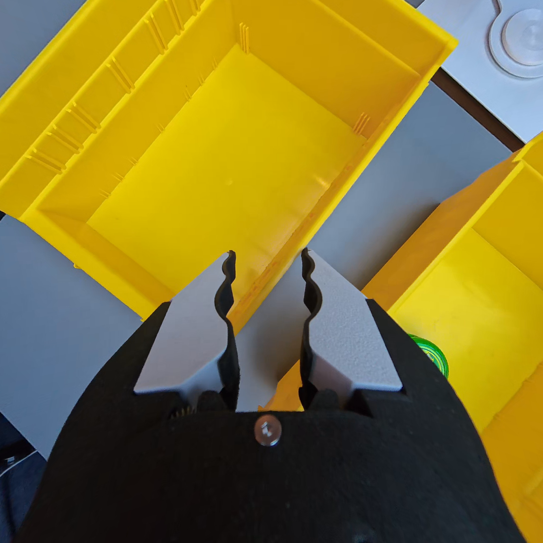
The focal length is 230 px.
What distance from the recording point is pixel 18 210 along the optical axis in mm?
189

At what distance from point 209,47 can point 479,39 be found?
0.971 feet

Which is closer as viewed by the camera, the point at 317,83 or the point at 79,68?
the point at 79,68

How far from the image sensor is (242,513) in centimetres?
3.9

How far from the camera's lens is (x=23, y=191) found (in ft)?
0.60

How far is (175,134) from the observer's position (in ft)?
0.82

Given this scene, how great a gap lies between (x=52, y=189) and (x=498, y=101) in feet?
1.49

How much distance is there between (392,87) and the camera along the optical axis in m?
0.19

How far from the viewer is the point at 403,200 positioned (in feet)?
0.82

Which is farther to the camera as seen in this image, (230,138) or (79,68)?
(230,138)

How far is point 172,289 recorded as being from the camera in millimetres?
242

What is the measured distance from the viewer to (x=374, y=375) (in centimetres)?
6.5

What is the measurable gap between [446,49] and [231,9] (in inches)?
8.00

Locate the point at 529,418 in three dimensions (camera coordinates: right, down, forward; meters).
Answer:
(0.241, 0.137, 0.213)

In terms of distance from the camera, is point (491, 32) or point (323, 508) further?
point (491, 32)

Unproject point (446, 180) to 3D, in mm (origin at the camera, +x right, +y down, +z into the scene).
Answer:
(192, -100, 250)

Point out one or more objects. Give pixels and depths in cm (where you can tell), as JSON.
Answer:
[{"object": "green yoyo", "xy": [431, 355]}, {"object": "yellow bin", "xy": [223, 164], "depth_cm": 24.8}]

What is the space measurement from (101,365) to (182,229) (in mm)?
166
